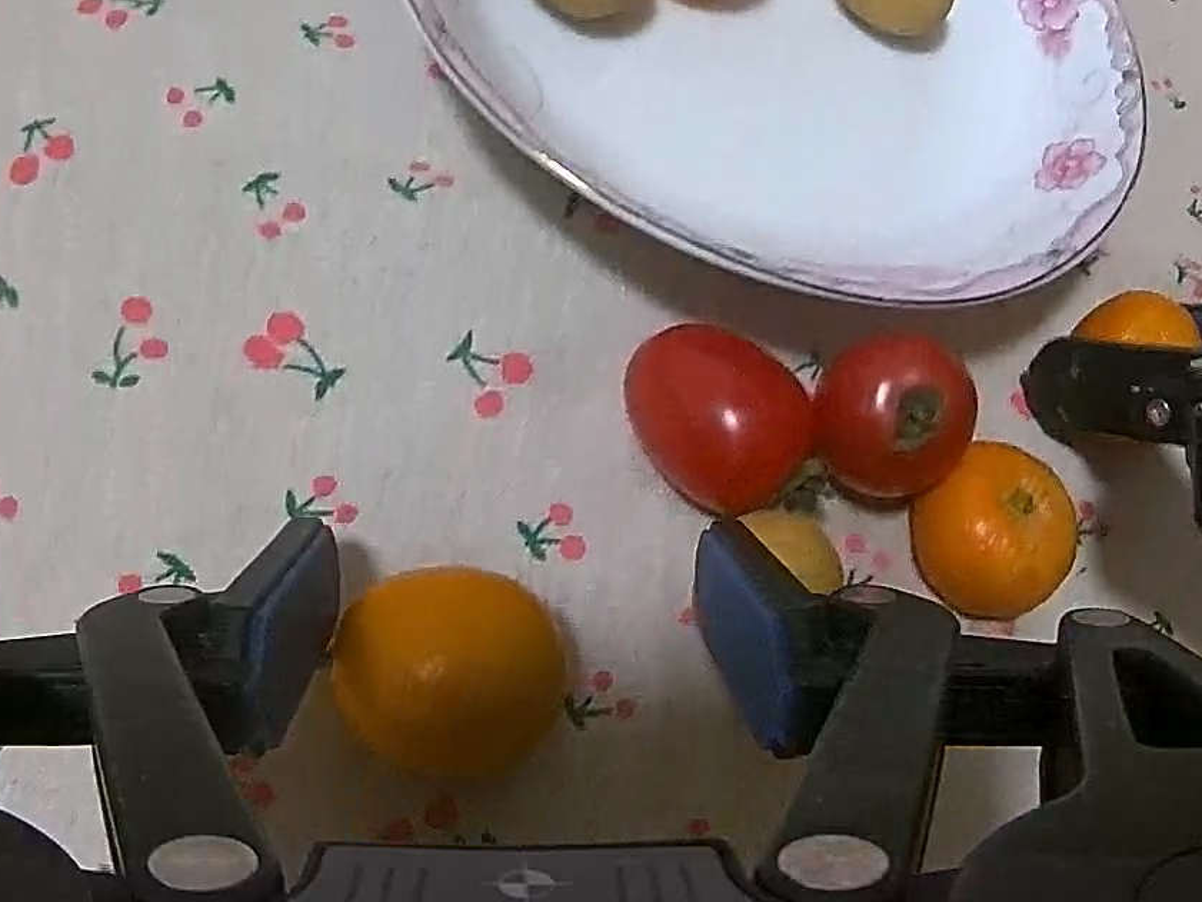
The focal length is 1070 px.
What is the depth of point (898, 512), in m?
0.198
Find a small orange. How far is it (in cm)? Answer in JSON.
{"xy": [992, 532], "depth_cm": 17.8}
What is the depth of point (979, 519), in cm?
17.9
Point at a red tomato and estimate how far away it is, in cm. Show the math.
Pixel: (722, 416)
Edges: (638, 349), (790, 479)
Size in pixels = sqrt((790 - 638)^2 + (479 - 349)^2) = 200 px
Actual size: about 3.5 cm
Distance from the camera = focal length * actual size / size in pixels = 1070 * 3.5 / 200 = 18.7 cm
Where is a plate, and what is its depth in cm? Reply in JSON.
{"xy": [801, 152], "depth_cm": 23.0}
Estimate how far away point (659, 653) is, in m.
0.178
